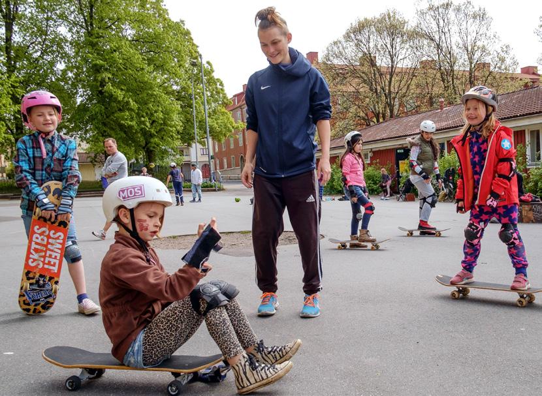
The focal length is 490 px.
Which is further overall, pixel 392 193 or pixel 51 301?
pixel 392 193

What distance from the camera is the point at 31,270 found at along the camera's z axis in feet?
13.9

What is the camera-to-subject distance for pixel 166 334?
2604 millimetres

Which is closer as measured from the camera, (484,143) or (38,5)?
(484,143)

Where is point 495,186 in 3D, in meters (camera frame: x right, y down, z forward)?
(1.95, -0.10, 4.25)

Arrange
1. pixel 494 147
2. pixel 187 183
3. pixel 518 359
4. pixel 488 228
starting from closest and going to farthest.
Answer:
pixel 518 359, pixel 494 147, pixel 488 228, pixel 187 183

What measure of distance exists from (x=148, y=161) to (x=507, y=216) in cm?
3791

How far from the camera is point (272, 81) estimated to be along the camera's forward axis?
4.12 meters

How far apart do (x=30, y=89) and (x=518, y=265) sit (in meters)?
35.6

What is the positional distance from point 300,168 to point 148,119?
3215 centimetres

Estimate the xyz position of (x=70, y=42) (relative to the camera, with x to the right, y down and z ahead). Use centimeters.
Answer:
(-1395, -1080, 3406)

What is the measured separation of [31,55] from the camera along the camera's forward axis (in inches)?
1363

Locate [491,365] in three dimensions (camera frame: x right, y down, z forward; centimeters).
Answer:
(132, 101, 294)

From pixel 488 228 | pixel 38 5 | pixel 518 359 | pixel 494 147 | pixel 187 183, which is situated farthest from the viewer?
pixel 187 183

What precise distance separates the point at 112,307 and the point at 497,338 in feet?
8.53

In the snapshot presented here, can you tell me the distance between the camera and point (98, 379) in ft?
9.58

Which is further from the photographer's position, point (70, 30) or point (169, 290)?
point (70, 30)

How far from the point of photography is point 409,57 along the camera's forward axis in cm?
4291

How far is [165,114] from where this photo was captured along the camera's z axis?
35562 millimetres

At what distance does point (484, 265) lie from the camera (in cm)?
600

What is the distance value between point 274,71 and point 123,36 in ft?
112

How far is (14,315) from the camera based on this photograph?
4426mm

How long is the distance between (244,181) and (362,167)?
446 cm
